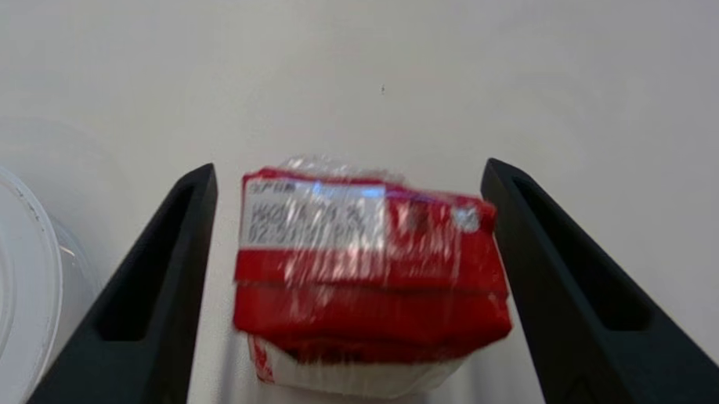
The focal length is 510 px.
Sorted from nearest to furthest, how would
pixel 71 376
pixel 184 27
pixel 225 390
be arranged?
pixel 71 376, pixel 225 390, pixel 184 27

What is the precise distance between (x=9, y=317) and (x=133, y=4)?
147mm

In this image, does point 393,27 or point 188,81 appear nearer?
point 188,81

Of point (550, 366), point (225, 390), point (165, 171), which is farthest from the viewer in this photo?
point (165, 171)

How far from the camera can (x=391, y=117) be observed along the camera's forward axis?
201 millimetres

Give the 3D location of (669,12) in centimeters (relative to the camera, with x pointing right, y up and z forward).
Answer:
(13.8, 8.5, 23.8)

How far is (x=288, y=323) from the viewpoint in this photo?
8.3cm

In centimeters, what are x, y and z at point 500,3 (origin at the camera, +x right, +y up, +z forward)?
(6.2, 8.9, 23.1)

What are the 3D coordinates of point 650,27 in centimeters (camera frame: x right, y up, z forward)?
(12.7, 7.7, 23.3)

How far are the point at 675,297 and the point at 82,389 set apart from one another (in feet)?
0.610

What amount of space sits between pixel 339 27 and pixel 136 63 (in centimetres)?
8.6

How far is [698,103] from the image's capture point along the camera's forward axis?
0.217m

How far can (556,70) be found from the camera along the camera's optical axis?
0.714 ft

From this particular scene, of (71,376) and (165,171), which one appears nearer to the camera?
(71,376)

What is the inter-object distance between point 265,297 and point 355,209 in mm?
22

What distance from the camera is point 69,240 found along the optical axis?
166 millimetres

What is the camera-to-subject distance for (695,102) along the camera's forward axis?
8.56 inches

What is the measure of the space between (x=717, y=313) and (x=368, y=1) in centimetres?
17.8

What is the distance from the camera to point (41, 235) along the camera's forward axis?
136 millimetres

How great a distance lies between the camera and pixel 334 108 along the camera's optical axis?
20.0 cm

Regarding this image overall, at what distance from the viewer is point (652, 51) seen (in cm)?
22.7

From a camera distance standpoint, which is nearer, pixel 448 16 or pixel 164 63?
pixel 164 63

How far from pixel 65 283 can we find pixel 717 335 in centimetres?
20.8
